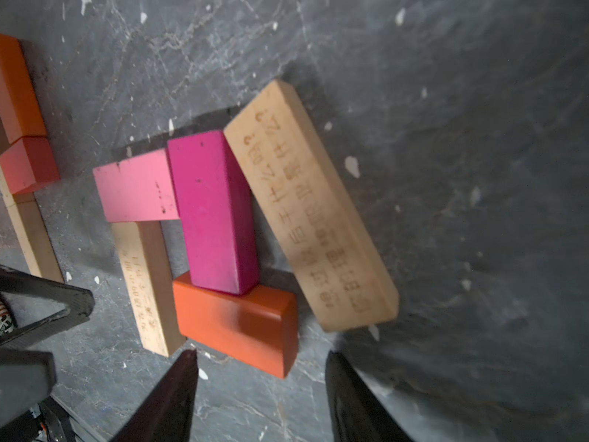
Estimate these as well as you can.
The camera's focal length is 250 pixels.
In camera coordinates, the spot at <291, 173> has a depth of 7.9 centimetres.
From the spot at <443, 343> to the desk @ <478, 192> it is 4.7 centimetres.
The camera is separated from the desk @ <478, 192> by 7.4 centimetres.
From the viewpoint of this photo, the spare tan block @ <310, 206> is 7.9 centimetres away.
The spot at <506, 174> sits 7.1 centimetres from the camera.
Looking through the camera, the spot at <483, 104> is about 6.9 centimetres away.
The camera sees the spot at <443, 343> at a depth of 8.7 centimetres.
